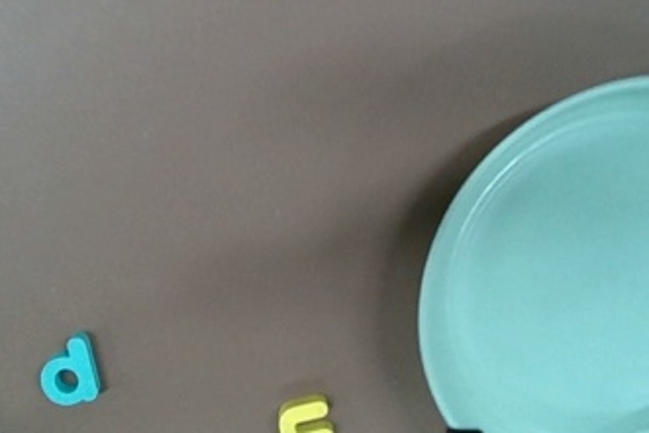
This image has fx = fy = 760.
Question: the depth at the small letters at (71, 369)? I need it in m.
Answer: 0.345 meters

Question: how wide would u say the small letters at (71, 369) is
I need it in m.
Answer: 0.027 meters

